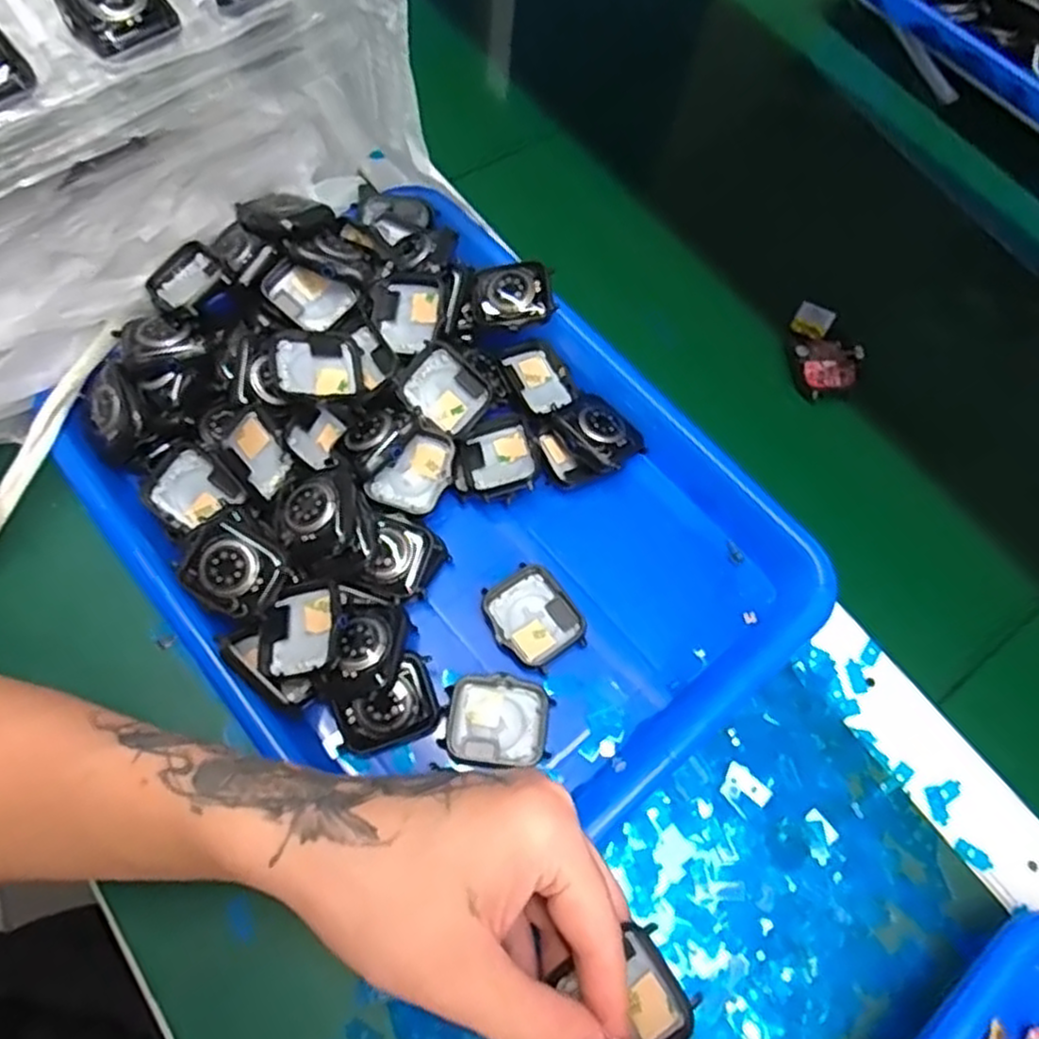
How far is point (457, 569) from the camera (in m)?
0.324
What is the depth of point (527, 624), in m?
0.341
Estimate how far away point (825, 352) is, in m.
0.419
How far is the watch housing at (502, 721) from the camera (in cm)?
32.7
